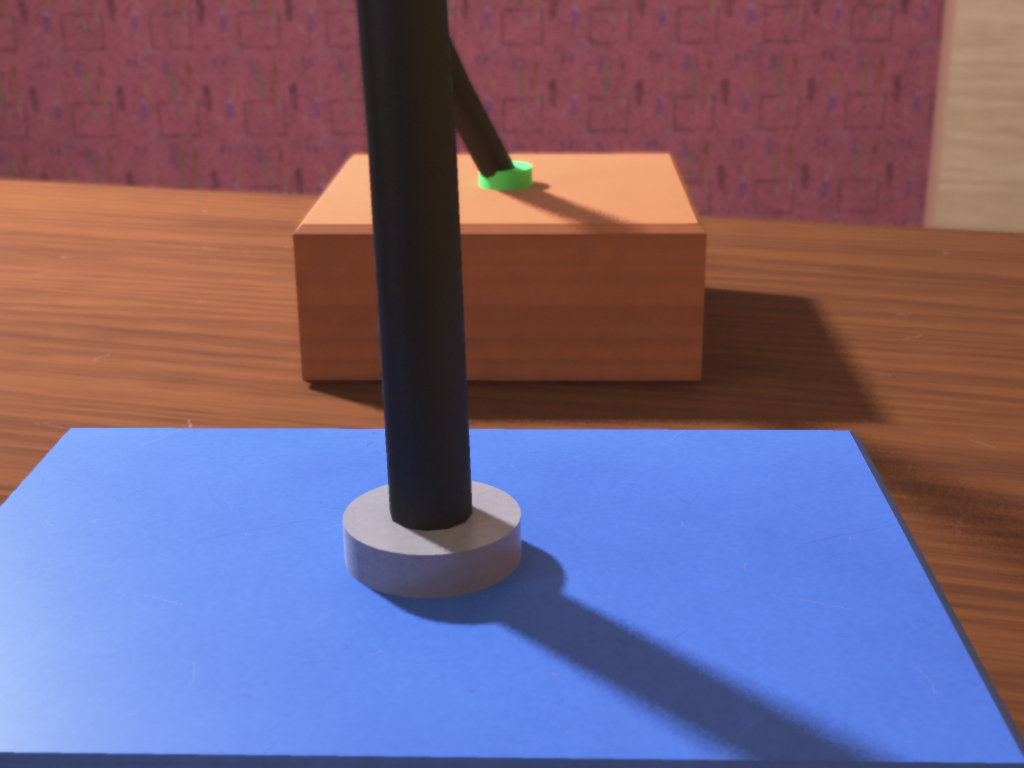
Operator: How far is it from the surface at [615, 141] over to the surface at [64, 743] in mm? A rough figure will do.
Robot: 3088
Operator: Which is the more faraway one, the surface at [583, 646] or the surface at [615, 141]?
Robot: surface at [615, 141]
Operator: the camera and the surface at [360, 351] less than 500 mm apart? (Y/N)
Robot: Y
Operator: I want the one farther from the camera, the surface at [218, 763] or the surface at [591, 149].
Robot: surface at [591, 149]
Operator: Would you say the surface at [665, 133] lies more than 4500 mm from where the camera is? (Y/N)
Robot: N
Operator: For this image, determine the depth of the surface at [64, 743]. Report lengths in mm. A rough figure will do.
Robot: 119
